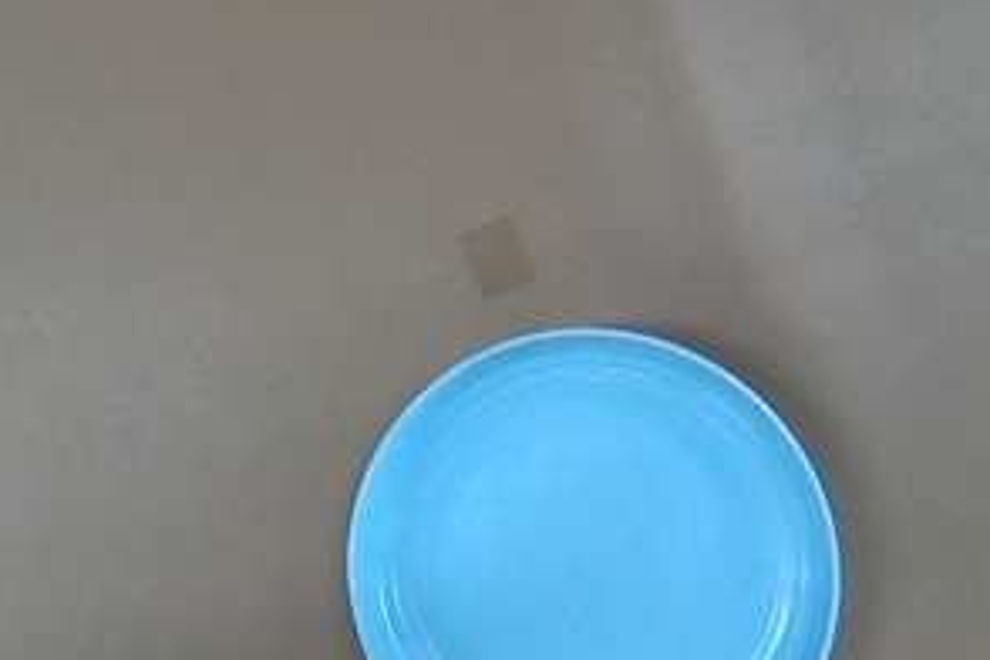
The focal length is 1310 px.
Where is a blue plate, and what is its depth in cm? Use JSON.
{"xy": [594, 540], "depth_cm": 54.4}
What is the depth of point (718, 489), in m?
0.53
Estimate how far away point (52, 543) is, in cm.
60.7
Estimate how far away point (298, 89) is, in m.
0.57
